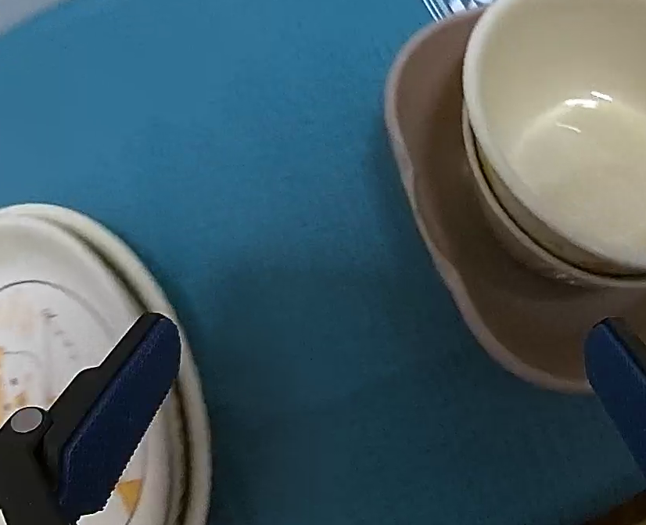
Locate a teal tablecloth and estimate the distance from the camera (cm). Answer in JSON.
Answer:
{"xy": [242, 142], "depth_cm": 20.3}

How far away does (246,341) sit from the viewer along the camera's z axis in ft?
0.591

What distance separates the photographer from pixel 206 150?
0.203 m

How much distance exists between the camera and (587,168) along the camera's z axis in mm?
170

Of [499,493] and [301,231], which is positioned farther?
[301,231]

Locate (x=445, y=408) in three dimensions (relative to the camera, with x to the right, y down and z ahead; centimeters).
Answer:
(4.3, 5.4, 16.5)

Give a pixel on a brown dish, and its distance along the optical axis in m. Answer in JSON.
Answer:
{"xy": [549, 329], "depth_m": 0.161}

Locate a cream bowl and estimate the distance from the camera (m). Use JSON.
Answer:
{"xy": [619, 118], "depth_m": 0.167}

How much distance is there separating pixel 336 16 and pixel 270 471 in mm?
206

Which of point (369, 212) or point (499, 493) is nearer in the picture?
point (499, 493)

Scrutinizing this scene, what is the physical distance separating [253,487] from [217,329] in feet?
0.204

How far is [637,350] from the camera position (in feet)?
0.272

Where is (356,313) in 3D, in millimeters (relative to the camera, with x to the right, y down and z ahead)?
(12, 19, 179)

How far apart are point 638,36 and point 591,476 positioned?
172 mm

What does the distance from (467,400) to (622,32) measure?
0.501 ft

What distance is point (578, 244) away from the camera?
4.64 inches

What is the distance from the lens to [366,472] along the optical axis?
6.37 inches

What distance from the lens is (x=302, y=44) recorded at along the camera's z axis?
21.3 centimetres

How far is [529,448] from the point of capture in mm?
156
